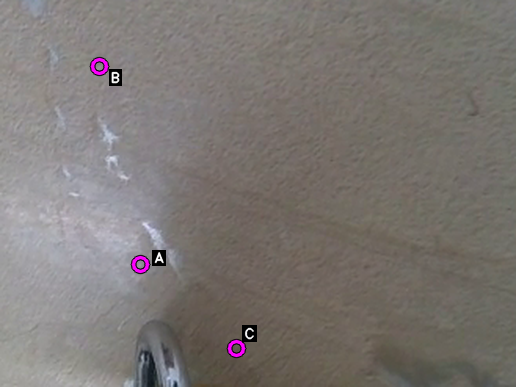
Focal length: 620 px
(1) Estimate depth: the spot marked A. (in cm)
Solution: 9.9 cm
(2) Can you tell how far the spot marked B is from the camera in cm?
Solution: 9.0 cm
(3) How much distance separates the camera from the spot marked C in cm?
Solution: 10.0 cm
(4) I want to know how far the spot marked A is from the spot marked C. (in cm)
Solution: 2.1 cm
